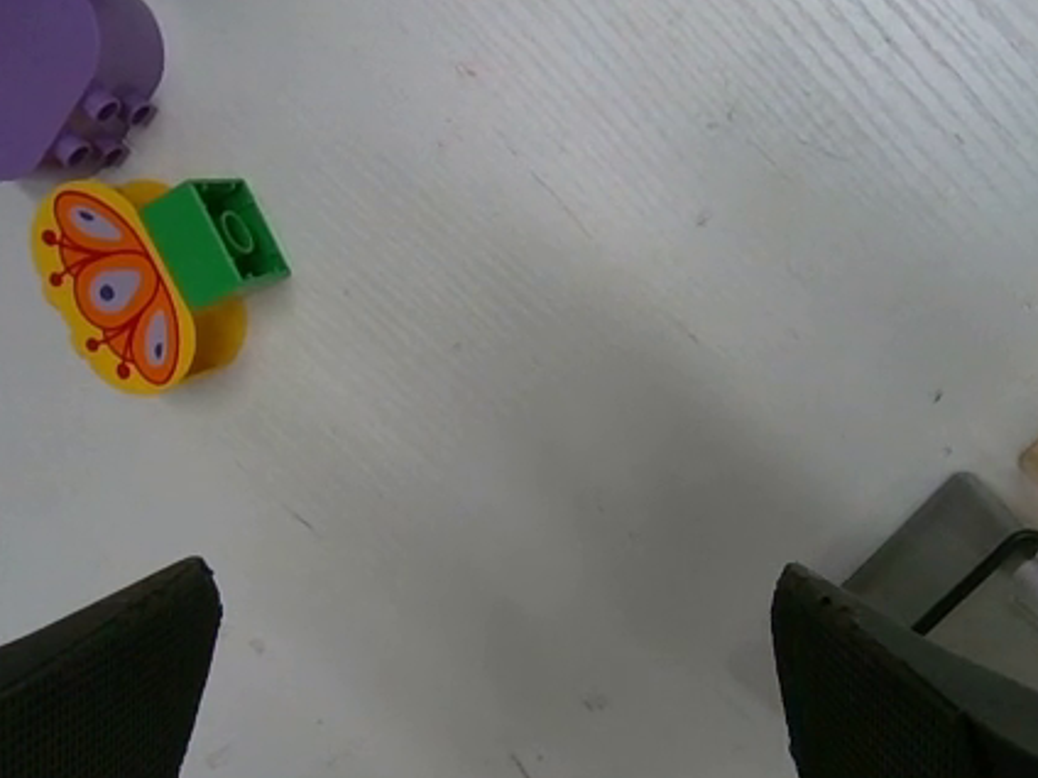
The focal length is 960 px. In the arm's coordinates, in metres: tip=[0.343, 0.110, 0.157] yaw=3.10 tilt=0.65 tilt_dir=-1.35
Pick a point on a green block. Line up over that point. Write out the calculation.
Green block: pixel (206, 228)
Going straight down, the gripper lands at: (604, 406)
Offset right in the picture ≈ -0.107 m
Offset up in the picture ≈ 0.051 m
Picture right, in the arm's axes = (cos(yaw), sin(yaw)) = (cos(3.10), sin(3.10)) = (-0.999, 0.042)
Picture up, in the arm's axes = (-sin(yaw), cos(yaw)) = (-0.042, -0.999)
Move = offset right · picture right + offset up · picture up = -0.107 · (-0.999, 0.042) + 0.051 · (-0.042, -0.999) = (0.105, -0.055) m
New position = tip + move = (0.343, 0.110) + (0.105, -0.055) = (0.448, 0.055) m
Length of the move = √(0.105² + (-0.055)²) = 0.119 m
Lined up before moving (within 0.02 m)? 0.119 ≥ 0.02, so no
